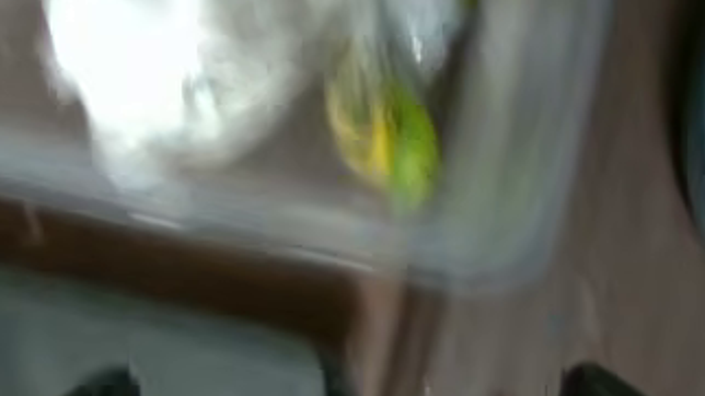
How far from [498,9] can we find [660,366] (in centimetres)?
15.3

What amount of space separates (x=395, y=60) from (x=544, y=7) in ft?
0.218

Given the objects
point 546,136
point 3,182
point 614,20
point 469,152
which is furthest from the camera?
point 614,20

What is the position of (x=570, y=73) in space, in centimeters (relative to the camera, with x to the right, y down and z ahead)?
(5.6, -3.2, 18.1)

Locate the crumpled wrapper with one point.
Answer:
[252, 40]

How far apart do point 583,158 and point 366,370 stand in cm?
11.5

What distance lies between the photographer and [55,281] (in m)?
0.256

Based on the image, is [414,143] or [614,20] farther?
[614,20]

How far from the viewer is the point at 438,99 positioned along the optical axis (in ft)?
0.867

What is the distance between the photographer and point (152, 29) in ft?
0.613

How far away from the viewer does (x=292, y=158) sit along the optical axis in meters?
0.264

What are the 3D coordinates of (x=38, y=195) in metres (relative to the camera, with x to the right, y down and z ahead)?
(-0.113, -0.001, 0.255)

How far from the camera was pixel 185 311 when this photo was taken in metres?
0.261

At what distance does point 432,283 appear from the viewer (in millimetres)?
269

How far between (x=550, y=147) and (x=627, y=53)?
4.60 inches

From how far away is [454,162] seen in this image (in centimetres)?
24.4

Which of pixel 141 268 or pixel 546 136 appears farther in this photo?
pixel 141 268

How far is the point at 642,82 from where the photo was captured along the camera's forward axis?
0.277 m
